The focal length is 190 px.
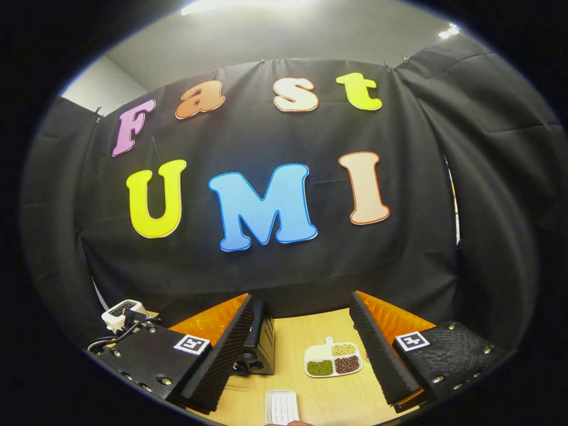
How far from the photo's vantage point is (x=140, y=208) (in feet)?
1.997

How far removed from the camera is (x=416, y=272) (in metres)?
0.597

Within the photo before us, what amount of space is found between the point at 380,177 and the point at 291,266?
501 millimetres

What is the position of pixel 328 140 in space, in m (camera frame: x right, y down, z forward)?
(0.158, -0.305, 0.642)

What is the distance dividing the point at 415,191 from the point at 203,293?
0.939 m

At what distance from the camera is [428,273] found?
0.570 metres

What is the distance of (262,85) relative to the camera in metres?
0.641

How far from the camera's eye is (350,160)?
0.646 m

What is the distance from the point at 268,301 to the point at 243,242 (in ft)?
0.886

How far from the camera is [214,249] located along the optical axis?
63.1cm

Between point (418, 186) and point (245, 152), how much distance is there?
67.4cm

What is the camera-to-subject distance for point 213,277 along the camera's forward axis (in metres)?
0.629

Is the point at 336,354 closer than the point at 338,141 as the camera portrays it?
Yes

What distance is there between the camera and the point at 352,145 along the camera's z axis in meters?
0.648

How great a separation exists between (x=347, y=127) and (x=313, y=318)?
84.4cm

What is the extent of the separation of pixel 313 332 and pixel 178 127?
3.328 ft

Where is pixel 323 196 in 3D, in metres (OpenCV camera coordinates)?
(0.138, -0.067, 0.645)

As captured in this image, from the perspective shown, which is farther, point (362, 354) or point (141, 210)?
point (141, 210)

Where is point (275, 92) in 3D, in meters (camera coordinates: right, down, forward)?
(-0.047, -0.572, 0.641)

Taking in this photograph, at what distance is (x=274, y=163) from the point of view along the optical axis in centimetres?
64.0
